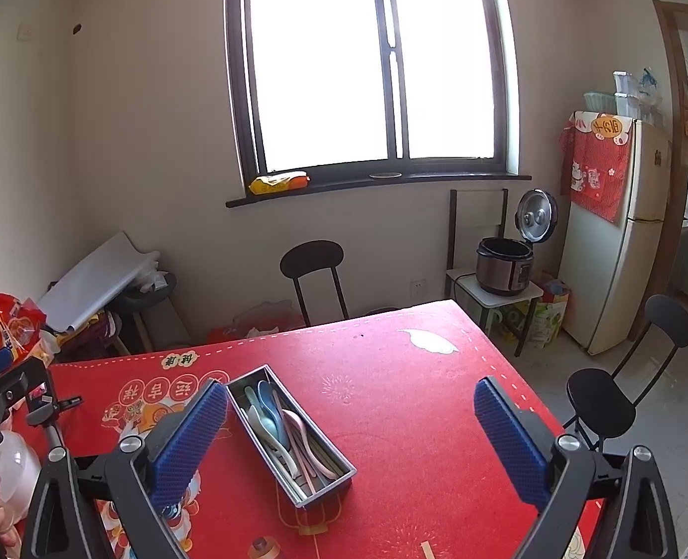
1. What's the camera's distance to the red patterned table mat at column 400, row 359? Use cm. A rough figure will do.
60 cm
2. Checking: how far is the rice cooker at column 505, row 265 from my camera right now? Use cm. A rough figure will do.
123 cm
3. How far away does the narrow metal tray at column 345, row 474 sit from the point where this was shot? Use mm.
353 mm
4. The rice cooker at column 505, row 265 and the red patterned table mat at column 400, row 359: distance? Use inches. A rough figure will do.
35 in
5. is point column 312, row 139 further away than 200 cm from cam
No
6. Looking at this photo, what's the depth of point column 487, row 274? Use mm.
1318 mm
